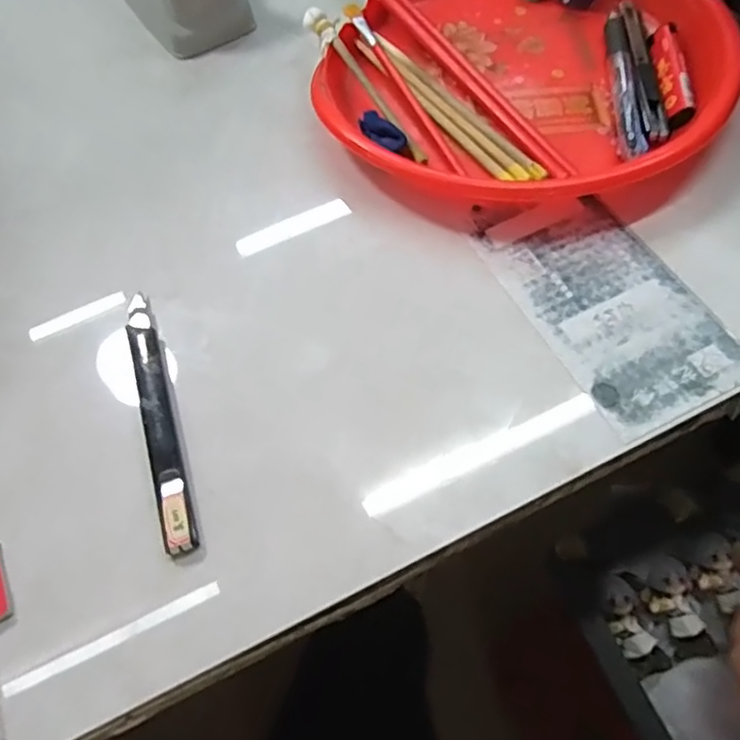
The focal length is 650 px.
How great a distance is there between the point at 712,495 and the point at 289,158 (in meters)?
0.37

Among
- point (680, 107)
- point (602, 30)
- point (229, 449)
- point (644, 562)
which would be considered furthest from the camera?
point (644, 562)

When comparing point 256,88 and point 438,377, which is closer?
point 438,377

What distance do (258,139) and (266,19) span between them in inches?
5.38

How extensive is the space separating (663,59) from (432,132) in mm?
152

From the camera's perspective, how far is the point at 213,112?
42.4 centimetres

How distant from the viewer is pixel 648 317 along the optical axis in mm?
338

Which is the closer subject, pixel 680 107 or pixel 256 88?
pixel 680 107

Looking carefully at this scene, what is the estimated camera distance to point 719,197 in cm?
36.6

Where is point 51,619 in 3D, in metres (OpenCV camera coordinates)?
(-0.138, 0.106, 0.282)

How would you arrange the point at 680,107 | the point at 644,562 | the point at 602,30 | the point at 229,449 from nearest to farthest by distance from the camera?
the point at 229,449 < the point at 680,107 < the point at 602,30 < the point at 644,562

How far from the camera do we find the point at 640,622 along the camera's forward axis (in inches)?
19.33

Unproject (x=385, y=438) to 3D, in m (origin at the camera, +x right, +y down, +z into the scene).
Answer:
(0.006, 0.031, 0.315)

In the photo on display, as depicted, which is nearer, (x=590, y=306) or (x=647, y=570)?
(x=590, y=306)

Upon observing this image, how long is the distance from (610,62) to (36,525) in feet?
1.39

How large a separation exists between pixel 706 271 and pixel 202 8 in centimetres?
36.8

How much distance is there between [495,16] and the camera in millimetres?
442

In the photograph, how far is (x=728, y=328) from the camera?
0.33 metres

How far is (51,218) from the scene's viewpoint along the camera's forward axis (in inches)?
15.33

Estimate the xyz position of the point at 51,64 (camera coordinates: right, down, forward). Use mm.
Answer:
(-249, -239, 465)

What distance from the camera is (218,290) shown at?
0.36 metres

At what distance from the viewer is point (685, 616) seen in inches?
18.90

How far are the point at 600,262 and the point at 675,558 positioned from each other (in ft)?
0.81
